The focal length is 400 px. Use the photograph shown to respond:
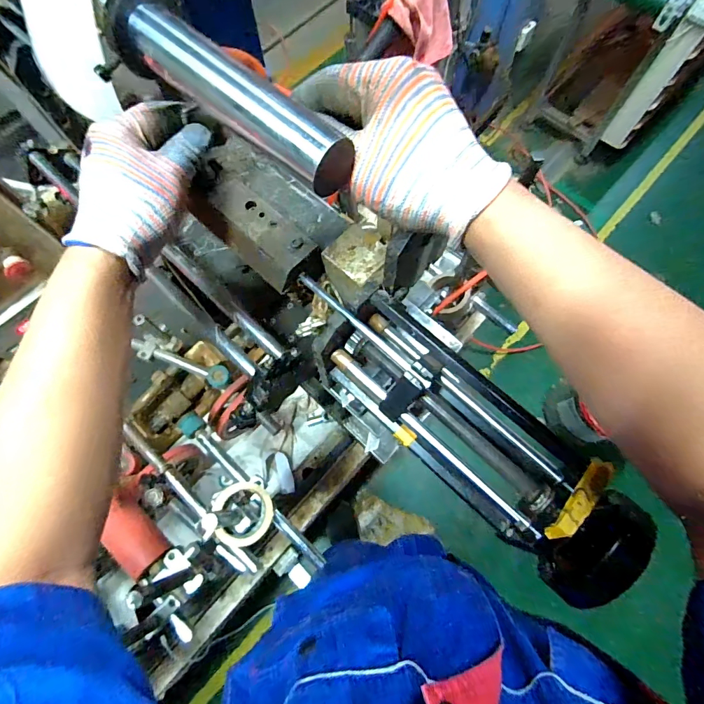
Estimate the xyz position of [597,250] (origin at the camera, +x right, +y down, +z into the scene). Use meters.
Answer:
(0.142, -0.059, 0.232)

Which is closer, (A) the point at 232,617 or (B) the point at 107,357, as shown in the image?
(B) the point at 107,357

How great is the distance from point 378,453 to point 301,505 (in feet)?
1.888

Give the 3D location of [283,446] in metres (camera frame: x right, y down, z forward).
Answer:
(-0.187, 0.255, 1.086)

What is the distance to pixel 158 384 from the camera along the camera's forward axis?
3.326 ft

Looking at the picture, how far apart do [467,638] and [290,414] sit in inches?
32.12

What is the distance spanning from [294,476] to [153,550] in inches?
14.95

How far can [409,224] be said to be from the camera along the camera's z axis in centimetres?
25.0

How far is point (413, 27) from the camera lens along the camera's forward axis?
88.9 cm

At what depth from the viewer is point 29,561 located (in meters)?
0.250

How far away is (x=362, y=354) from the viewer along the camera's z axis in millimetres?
376

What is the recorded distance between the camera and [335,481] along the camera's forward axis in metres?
1.115

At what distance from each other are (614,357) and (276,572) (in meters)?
1.121

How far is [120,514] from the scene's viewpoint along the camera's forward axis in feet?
2.413

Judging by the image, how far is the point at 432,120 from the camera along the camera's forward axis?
222 millimetres

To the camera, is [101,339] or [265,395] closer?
[101,339]

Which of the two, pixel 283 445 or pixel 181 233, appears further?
pixel 283 445

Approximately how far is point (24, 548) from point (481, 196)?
1.148 feet

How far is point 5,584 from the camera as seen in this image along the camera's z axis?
24.2 cm

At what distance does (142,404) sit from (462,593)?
2.916 ft

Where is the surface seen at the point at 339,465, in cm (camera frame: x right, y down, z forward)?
(-3.4, 31.8, 111.8)

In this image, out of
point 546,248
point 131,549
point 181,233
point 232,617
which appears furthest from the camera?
point 232,617

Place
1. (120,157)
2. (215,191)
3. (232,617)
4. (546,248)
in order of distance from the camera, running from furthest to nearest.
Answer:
(232,617) → (215,191) → (120,157) → (546,248)
